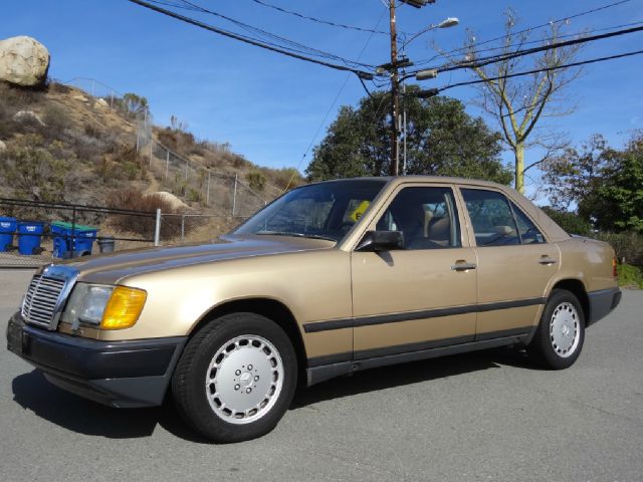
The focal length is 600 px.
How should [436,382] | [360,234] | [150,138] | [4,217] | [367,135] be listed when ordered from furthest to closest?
[150,138]
[367,135]
[4,217]
[436,382]
[360,234]

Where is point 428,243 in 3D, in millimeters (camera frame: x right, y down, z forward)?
(813, 19, 4523)

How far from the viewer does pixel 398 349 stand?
421 centimetres

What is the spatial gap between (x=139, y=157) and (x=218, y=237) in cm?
2549

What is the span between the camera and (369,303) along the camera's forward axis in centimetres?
399

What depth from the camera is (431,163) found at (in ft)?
88.2

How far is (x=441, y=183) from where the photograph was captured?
4840 millimetres

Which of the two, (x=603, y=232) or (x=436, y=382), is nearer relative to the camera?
(x=436, y=382)

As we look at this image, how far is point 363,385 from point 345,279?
133cm

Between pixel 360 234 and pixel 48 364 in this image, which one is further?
pixel 360 234

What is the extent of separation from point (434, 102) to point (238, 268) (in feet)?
82.3

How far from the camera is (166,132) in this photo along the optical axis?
37.4 meters

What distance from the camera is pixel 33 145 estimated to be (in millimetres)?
22828

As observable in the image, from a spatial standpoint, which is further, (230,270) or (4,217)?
(4,217)

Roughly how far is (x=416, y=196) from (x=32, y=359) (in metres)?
2.89

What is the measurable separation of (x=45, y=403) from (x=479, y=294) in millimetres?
3275

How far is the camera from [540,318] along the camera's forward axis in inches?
203

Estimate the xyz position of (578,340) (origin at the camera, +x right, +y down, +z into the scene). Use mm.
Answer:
(2401, 935, 5566)

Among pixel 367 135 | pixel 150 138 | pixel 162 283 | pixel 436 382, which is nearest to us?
pixel 162 283

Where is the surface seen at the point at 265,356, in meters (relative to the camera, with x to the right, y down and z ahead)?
(-0.34, 0.70, 3.61)

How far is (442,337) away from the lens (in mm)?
4449

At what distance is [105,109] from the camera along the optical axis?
120ft

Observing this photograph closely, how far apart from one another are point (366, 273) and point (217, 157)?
35.1 m
